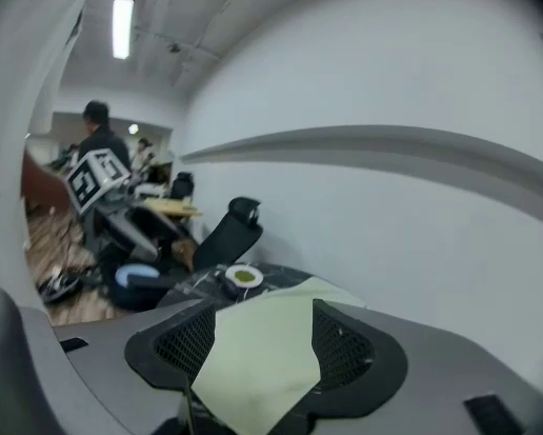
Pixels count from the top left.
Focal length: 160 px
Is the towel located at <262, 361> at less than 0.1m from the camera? no
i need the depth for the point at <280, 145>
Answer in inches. Estimated at 46.2in.
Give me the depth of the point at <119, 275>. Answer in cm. Maybe 59.3cm.
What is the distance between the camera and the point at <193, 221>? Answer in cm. Depth: 249.5cm.
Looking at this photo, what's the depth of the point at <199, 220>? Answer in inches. I'd say 90.8in.
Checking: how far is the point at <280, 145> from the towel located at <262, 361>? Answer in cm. 125.5cm
